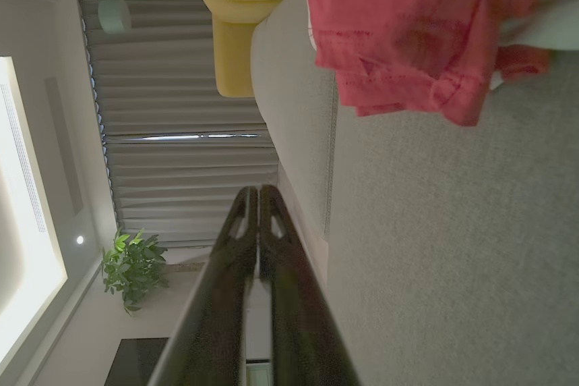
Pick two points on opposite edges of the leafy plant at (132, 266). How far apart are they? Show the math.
Actual span ≈ 68.2 cm
Edges: (105, 289), (158, 246)
Apparent span = √((158 - 105)² + (289 - 246)²) = 68 px
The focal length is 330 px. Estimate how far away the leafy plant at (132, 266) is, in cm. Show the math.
Depth = focal length × actual span / apparent span = 330 × 68.2 / 68 = 331.0 cm
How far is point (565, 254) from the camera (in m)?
0.12
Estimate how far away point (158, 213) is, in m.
4.10
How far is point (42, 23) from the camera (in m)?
3.10
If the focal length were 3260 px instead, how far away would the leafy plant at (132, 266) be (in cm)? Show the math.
Depth = focal length × actual span / apparent span = 3260 × 68.2 / 68 = 3269.6 cm
